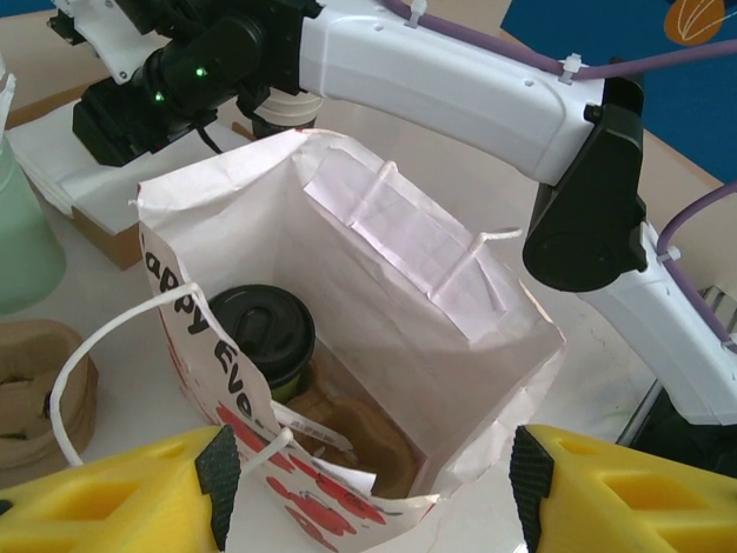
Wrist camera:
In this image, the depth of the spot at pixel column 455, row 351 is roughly 29.2 cm.
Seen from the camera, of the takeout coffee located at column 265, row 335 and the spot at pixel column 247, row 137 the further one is the spot at pixel column 247, row 137.
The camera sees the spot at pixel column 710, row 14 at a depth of 54.3 cm.
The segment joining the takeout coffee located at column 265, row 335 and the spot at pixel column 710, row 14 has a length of 62.8 cm.
